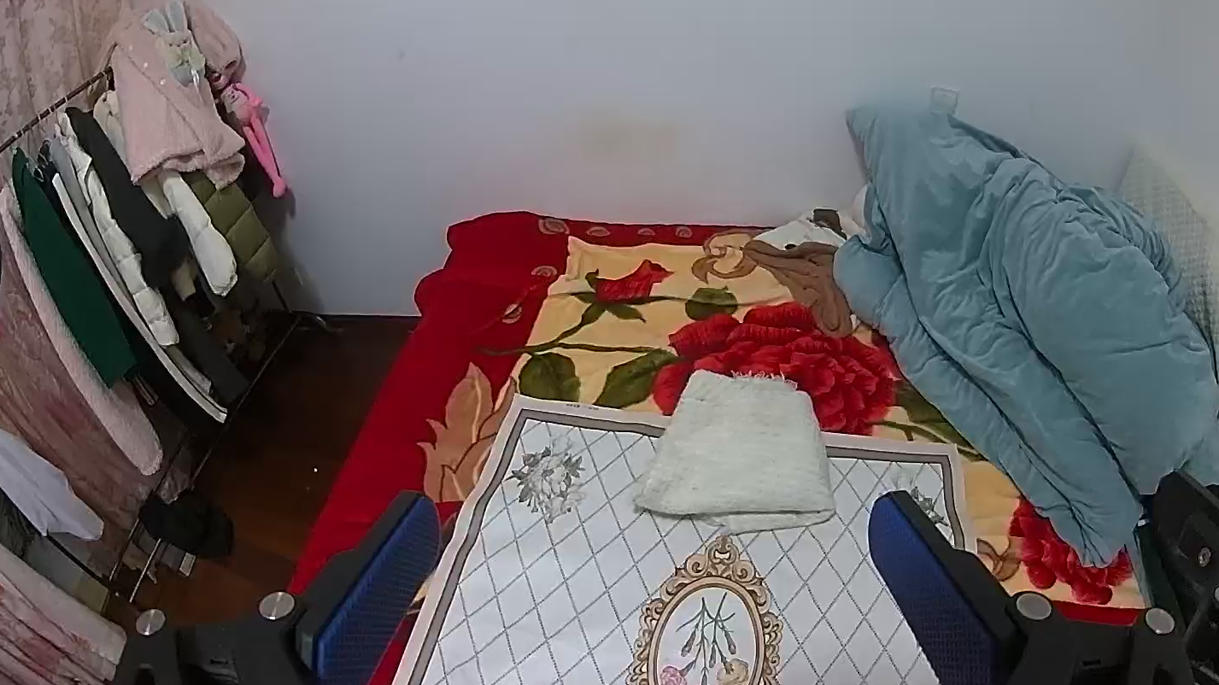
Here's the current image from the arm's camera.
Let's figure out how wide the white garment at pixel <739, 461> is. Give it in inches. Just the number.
10.6
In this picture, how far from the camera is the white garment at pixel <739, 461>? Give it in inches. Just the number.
30.8
